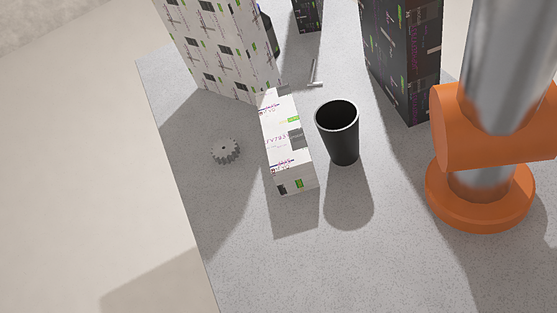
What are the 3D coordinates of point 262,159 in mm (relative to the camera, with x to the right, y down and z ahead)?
(-29, 6, 762)

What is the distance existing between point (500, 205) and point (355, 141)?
224 millimetres

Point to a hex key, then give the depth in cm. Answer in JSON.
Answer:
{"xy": [311, 75], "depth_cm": 86.4}

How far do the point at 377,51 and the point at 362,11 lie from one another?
7.6 cm

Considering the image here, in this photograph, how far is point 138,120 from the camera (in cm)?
222.3

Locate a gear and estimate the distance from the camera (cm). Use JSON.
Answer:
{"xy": [225, 151], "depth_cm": 77.3}

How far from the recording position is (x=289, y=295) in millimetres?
588

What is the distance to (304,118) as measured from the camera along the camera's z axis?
801 millimetres

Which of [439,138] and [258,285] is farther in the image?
[258,285]

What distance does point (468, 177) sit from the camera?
0.532 meters

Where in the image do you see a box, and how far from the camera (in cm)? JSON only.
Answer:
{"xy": [285, 141], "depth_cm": 67.8}

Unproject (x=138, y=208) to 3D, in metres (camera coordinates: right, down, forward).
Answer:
(-0.617, 0.232, 1.827)

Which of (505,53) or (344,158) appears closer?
(505,53)

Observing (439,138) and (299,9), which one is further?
(299,9)

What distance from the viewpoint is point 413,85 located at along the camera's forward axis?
64.9 cm

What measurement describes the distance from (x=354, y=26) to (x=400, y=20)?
1.254 feet

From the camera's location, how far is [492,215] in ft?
1.803

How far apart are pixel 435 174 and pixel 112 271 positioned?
1.443 metres

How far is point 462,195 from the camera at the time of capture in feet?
1.863

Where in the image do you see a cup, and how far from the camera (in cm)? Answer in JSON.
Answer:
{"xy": [342, 138], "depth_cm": 63.8}

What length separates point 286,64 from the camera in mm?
921
